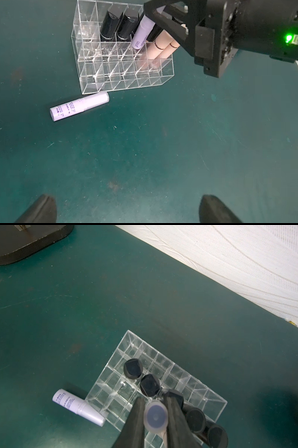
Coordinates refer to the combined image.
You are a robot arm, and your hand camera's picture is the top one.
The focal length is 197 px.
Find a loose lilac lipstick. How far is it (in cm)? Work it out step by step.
Position in the image: (79, 107)
Endpoints: (50, 115), (108, 95)
Size in pixels = √((108 - 50)² + (115 - 95)²) = 61 px
True size ≈ 8.2 cm
Depth = focal length · true size / size in pixels = 197 · 8.2 / 61 = 26.5 cm
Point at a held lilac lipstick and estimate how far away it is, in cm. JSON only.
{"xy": [142, 33], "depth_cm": 23.2}
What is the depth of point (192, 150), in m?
0.325
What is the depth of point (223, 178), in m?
0.331
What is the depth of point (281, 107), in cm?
46.4
